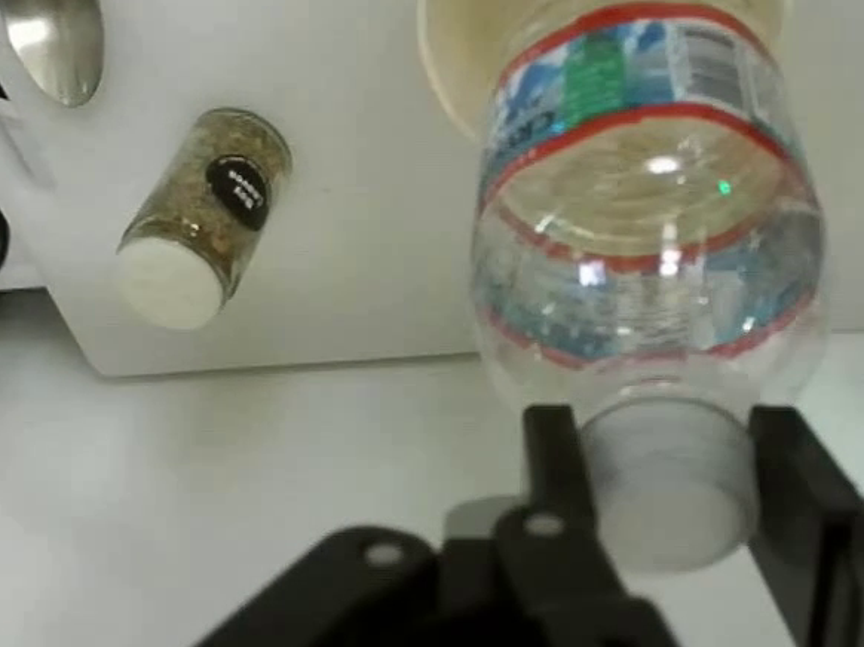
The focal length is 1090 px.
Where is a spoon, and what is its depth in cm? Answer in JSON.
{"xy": [49, 6], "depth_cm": 39.5}
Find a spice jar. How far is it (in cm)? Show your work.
Pixel: (202, 217)
Edge pixels: (152, 192), (256, 244)
Size in the image = sqrt((256 - 152)**2 + (244 - 192)**2) = 116 px
Actual size ~ 4.0 cm
Distance = focal length * actual size / size in the image = 1090 * 4.0 / 116 = 37.6 cm
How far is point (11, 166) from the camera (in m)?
0.471
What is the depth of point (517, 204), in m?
0.188
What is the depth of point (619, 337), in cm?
17.6
